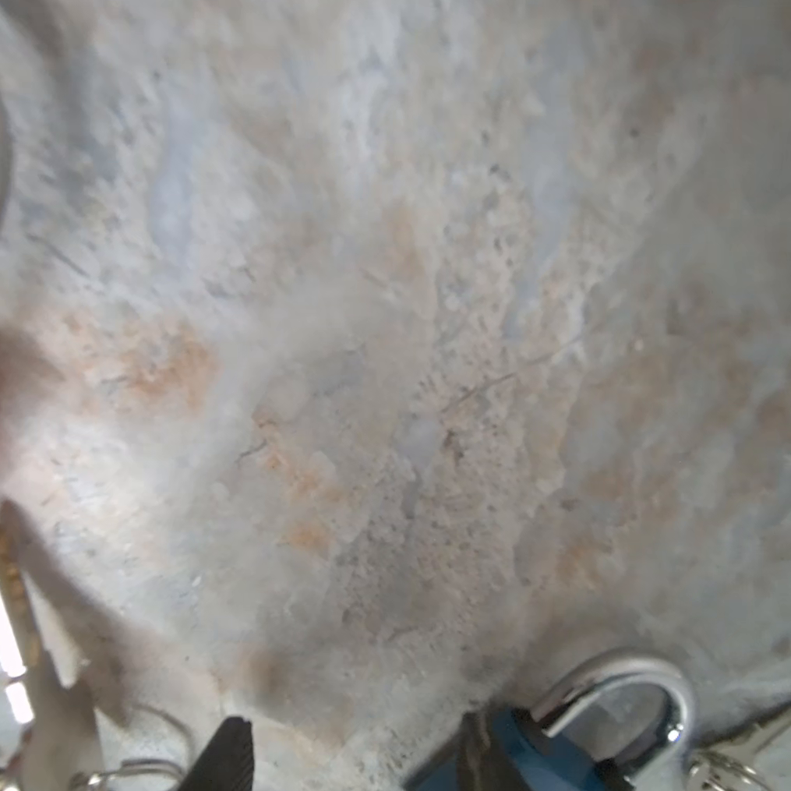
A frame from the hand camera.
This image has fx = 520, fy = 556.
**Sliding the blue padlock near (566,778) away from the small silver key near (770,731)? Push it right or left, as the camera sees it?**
left

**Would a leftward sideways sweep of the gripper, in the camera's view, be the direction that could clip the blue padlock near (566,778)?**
no

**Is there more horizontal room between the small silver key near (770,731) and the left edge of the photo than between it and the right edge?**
yes

